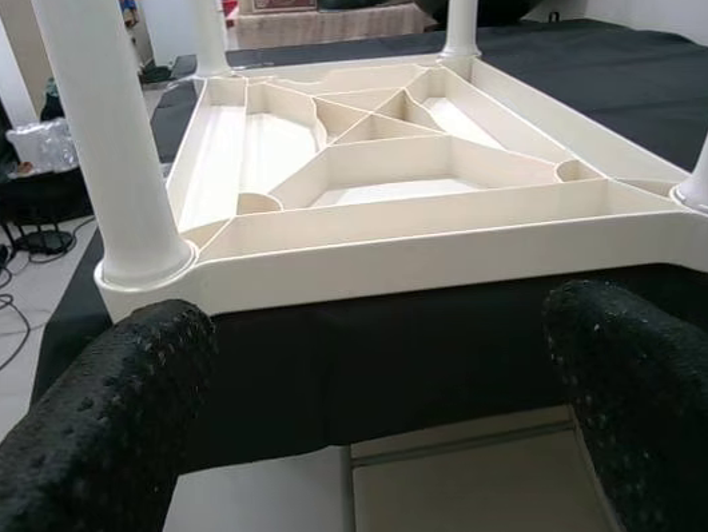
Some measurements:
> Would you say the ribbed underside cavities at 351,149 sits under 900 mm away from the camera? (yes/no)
yes
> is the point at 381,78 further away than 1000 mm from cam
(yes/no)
no
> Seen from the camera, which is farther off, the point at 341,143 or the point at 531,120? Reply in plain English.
Of the point at 341,143 and the point at 531,120, the camera is farther from the point at 531,120.
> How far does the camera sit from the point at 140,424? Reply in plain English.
The camera is separated from the point at 140,424 by 70 mm.
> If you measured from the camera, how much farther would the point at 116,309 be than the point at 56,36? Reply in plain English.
The camera's distance to the point at 116,309 is greater than its distance to the point at 56,36 by 49 mm.
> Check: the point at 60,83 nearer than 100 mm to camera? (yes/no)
no
